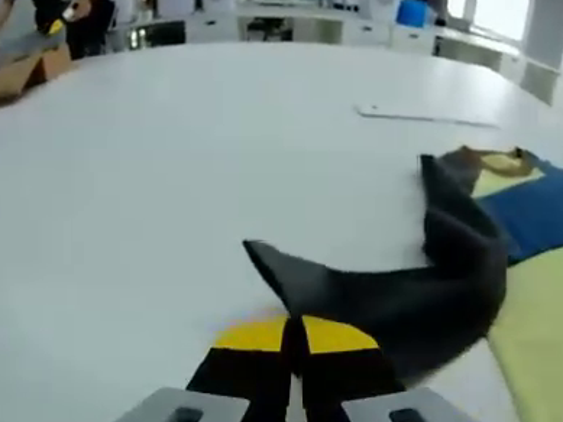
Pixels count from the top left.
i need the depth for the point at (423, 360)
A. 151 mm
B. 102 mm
A
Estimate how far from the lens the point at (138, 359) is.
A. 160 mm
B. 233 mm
A
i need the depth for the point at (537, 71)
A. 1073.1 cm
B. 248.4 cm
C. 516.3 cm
B
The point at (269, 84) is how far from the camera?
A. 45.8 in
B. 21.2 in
B
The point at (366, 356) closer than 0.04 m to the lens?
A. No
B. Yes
A
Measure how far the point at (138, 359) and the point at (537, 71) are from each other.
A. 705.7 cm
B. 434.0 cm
B
